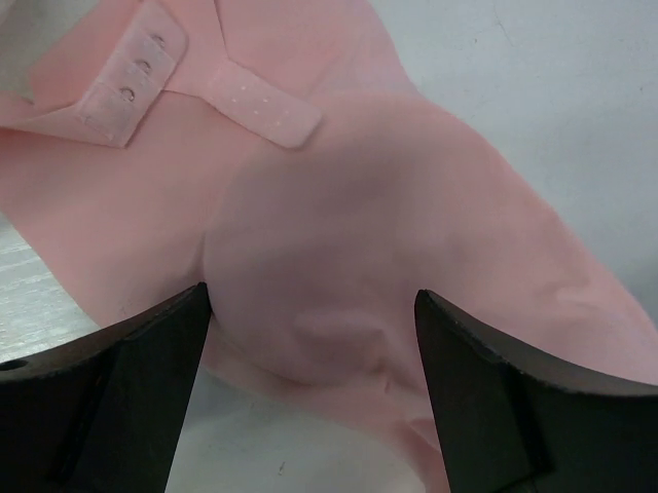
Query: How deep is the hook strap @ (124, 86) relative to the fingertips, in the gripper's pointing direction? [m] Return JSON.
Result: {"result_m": 0.046}
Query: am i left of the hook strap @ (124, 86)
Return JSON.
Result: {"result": false}
